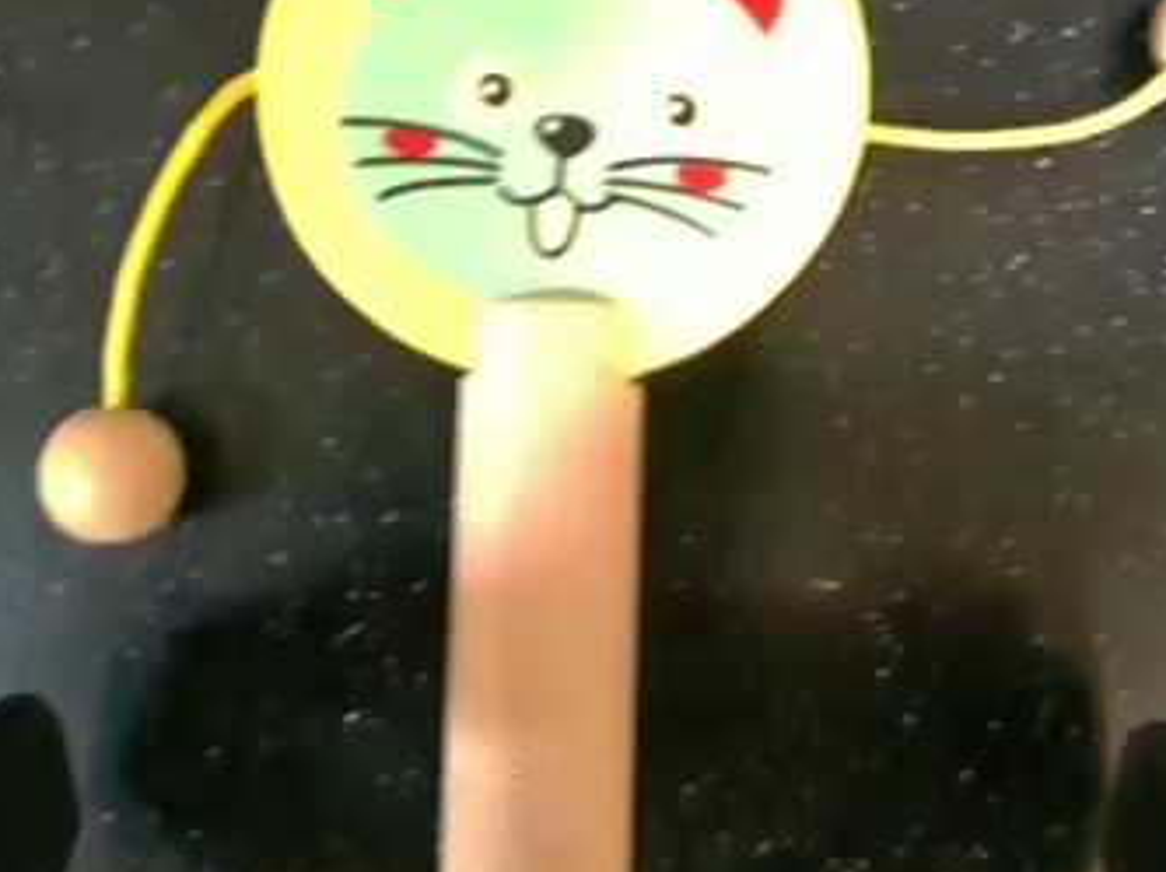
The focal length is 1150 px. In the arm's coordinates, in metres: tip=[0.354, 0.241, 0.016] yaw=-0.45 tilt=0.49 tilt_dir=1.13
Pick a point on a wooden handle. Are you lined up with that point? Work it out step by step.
Wooden handle: pixel (537, 807)
Spot straight below the gripper: (592, 730)
Offset right in the picture ~ -0.005 m
Offset up in the picture ~ -0.002 m
Picture right, in the arm's axes = (cos(yaw), sin(yaw)) = (cos(-0.45), sin(-0.45)) = (0.900, -0.435)
Picture up, in the arm's axes = (-sin(yaw), cos(yaw)) = (0.435, 0.900)
Move = offset right * picture right + offset up * picture up = -0.005 * (0.900, -0.435) + (-0.002) * (0.435, 0.900) = (-0.005, 0.000) m
Target = tip + move = (0.354, 0.241) + (-0.005, 0.000) = (0.349, 0.241) m
Distance to move = sqrt((-0.005)**2 + 0.000**2) = 0.005 m
Lined up (within 0.02 m)? 0.005 < 0.02, so yes
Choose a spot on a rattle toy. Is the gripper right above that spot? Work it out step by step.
Rattle toy: pixel (568, 127)
Spot straight below the gripper: (592, 730)
Offset right in the picture ~ -0.003 m
Offset up in the picture ~ 0.051 m
Picture right, in the arm's axes = (cos(yaw), sin(yaw)) = (cos(-0.45), sin(-0.45)) = (0.900, -0.435)
Picture up, in the arm's axes = (-sin(yaw), cos(yaw)) = (0.435, 0.900)
Move = offset right * picture right + offset up * picture up = -0.003 * (0.900, -0.435) + 0.051 * (0.435, 0.900) = (0.019, 0.047) m
Target = tip + move = (0.354, 0.241) + (0.019, 0.047) = (0.373, 0.288) m
Distance to move = sqrt(0.019**2 + 0.047**2) = 0.051 m
Lined up (within 0.02 m)? 0.051 >= 0.02, so no
